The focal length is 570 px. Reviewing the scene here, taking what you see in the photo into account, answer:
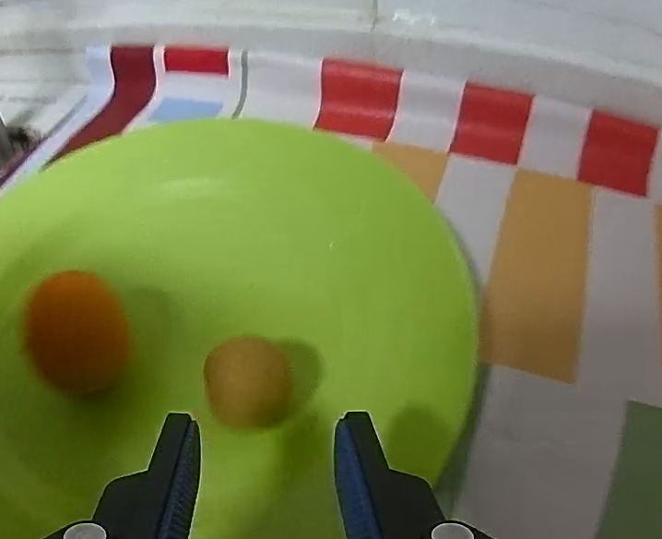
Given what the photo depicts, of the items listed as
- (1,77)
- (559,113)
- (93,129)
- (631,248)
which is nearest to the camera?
(631,248)

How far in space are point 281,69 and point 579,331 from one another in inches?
7.70

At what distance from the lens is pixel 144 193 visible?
0.24 m

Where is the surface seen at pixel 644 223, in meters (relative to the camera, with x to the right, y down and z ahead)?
(0.140, -0.020, 0.226)

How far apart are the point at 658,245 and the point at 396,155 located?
0.418 ft

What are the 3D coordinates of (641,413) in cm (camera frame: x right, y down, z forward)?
(10.7, 4.8, 16.9)

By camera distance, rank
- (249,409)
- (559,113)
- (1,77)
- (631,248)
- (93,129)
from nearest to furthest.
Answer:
1. (249,409)
2. (631,248)
3. (559,113)
4. (93,129)
5. (1,77)

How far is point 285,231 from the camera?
0.22 meters

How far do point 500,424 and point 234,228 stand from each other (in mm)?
126

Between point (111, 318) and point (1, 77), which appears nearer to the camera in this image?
point (111, 318)

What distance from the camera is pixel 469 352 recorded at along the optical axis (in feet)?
0.55

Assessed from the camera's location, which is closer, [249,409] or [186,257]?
[249,409]

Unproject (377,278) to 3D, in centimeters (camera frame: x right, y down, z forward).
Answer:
(1.6, 0.3, 19.7)

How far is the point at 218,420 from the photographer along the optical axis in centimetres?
16.8

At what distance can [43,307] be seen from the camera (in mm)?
156

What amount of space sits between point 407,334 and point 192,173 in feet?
0.41

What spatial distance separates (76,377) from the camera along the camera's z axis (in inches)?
6.31

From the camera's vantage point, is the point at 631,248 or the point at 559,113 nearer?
the point at 631,248

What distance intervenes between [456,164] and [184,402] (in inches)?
6.31

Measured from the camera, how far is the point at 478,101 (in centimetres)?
26.1

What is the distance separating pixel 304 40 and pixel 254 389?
192 millimetres

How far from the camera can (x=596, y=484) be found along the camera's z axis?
15.5cm

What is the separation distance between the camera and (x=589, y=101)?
248 millimetres
